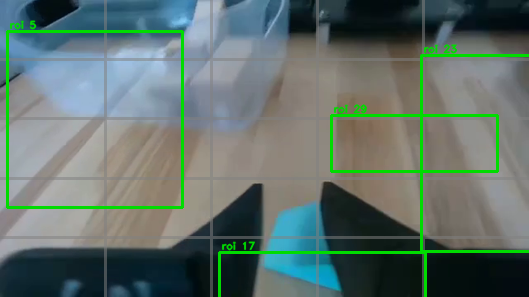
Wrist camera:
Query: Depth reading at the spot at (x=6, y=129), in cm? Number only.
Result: 21.7
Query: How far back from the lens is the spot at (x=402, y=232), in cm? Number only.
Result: 6.6
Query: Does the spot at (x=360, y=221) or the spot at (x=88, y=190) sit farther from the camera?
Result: spot at (x=88, y=190)
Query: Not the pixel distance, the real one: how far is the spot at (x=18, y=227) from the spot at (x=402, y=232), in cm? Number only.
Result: 20.6
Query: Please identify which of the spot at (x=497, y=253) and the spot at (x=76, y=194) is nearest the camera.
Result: spot at (x=497, y=253)
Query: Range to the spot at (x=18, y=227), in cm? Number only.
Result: 15.9
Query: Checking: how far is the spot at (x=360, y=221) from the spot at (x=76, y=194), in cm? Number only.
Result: 17.8
